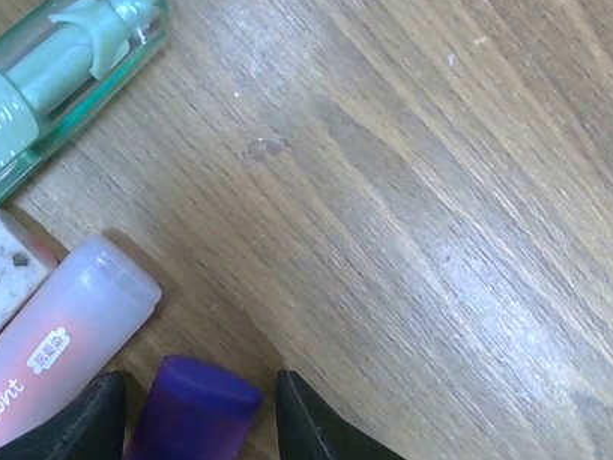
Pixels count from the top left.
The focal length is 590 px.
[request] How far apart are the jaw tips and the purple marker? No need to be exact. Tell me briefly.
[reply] Approximately 1 cm.
